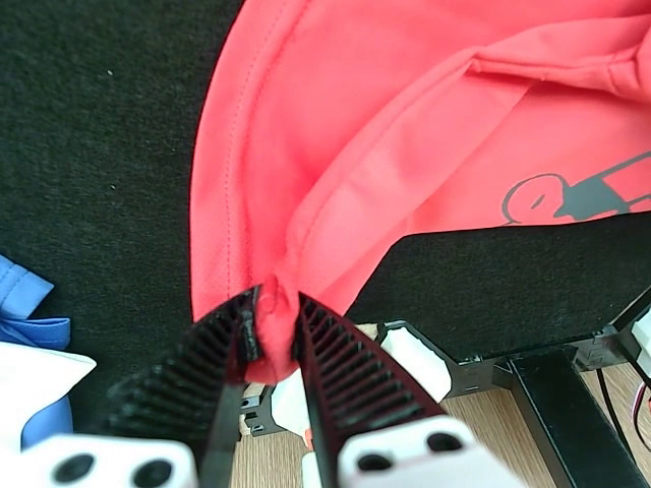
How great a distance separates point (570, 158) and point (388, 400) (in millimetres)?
149

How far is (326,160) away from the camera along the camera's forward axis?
0.177m

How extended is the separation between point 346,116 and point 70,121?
0.330 ft

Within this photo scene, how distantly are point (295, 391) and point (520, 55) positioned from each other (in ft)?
0.662

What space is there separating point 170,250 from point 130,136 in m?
0.055

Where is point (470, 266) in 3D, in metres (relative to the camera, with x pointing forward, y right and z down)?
(0.232, 0.078, 0.015)

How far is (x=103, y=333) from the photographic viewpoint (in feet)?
0.781

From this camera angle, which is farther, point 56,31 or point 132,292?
point 132,292

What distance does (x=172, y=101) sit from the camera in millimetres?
168

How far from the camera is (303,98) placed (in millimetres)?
166

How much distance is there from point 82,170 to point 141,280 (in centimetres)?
5.9

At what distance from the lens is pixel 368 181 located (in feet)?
0.570

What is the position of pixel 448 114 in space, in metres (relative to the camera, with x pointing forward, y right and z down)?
(0.173, 0.050, -0.046)

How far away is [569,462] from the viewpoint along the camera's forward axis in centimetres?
23.2

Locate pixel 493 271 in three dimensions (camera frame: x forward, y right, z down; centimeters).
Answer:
(23.6, 9.1, 1.8)

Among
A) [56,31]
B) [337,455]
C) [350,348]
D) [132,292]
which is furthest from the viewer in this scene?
[132,292]

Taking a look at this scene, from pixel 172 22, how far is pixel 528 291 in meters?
0.212

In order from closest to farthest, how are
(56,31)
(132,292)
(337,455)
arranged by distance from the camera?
(337,455) < (56,31) < (132,292)

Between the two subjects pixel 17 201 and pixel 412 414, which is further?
pixel 17 201

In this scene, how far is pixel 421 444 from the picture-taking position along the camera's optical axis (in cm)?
7.7

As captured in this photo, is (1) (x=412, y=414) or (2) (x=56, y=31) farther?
(2) (x=56, y=31)

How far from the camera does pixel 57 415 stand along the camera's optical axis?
9.55 inches

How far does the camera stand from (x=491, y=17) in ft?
0.523
